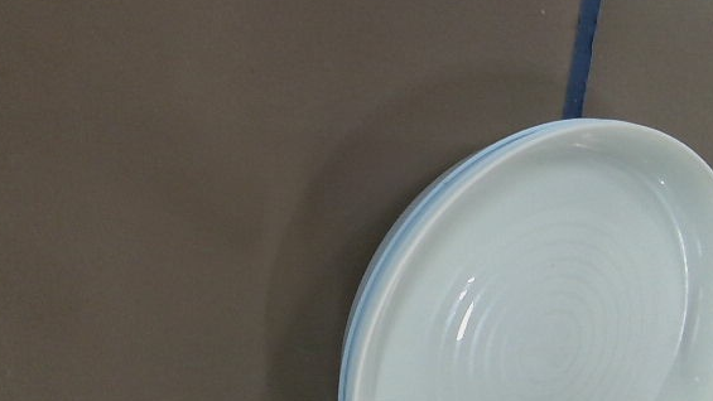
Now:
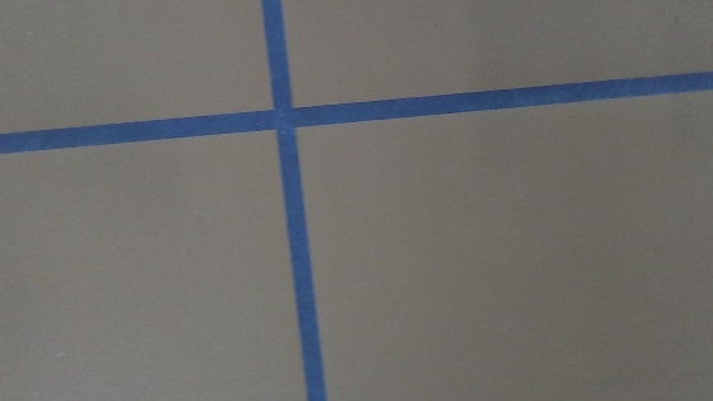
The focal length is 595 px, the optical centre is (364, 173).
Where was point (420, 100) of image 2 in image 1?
out of view
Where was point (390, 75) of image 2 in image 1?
out of view
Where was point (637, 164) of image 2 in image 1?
out of view
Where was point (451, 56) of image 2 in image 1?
out of view
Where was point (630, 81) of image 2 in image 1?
out of view
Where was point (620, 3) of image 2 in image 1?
out of view
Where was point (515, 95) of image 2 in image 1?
out of view
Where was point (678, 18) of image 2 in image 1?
out of view
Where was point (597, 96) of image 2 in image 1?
out of view
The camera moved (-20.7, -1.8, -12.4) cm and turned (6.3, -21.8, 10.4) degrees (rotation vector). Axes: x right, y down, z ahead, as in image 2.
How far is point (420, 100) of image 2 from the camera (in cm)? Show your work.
Match in image 1: out of view, so can't triangulate
Depth ≈ 30.6 cm
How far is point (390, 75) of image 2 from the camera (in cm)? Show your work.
Match in image 1: out of view, so can't triangulate
Depth ≈ 30.5 cm
